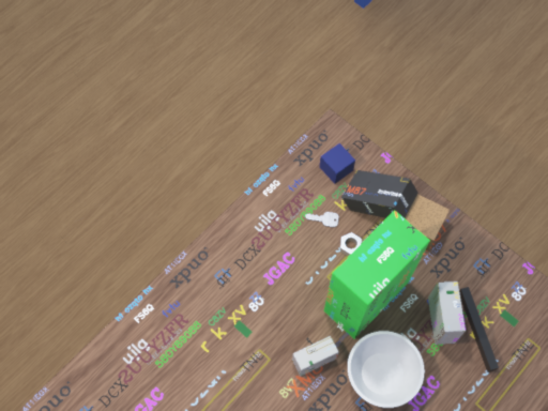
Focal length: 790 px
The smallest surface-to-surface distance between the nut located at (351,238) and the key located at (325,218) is 2.0 centimetres.
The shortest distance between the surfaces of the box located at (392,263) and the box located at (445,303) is 3.1 centimetres.
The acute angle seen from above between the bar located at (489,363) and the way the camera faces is 15°.
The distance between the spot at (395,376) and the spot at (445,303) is 10.9 centimetres.
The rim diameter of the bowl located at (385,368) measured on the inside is 8.4 centimetres.
